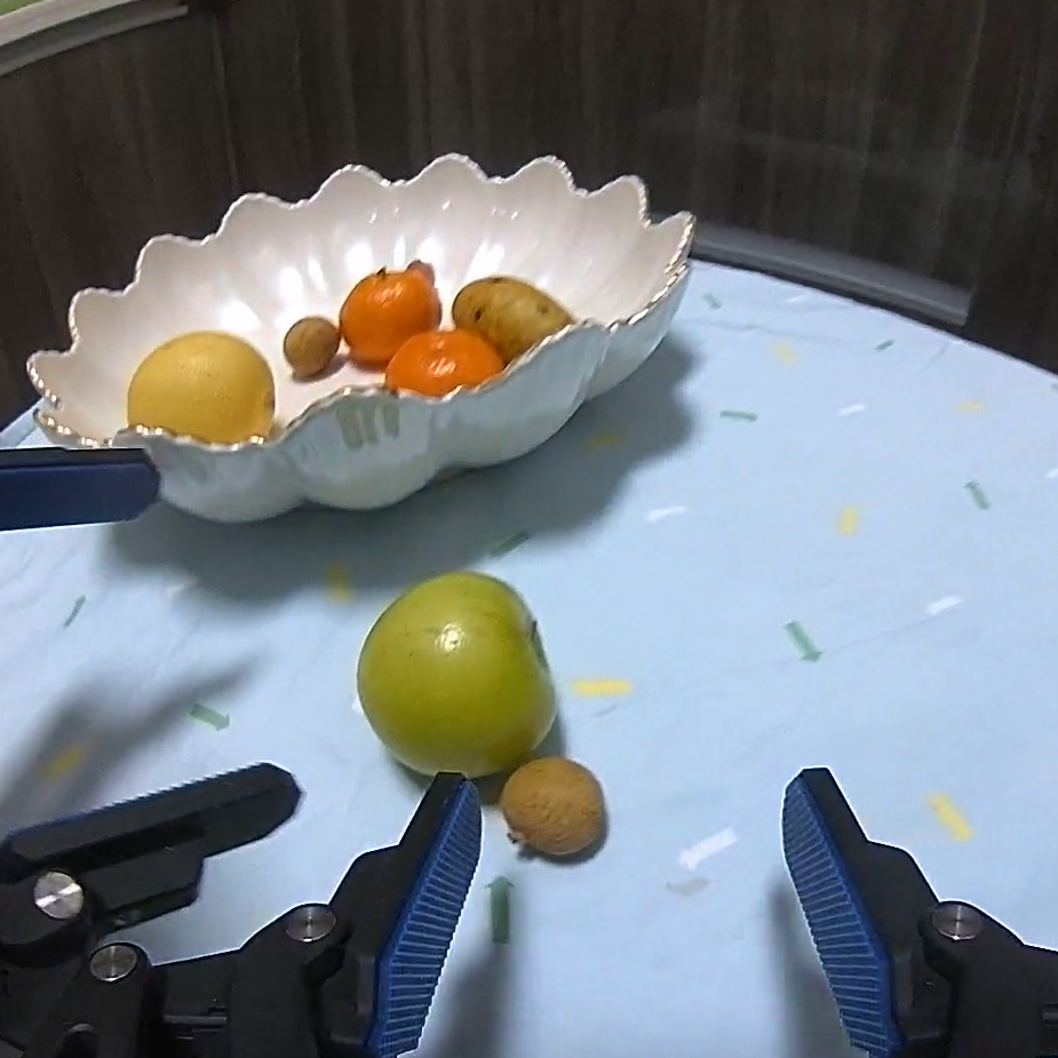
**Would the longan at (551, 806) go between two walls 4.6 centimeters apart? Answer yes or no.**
yes

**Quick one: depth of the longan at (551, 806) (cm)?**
14.7 centimeters

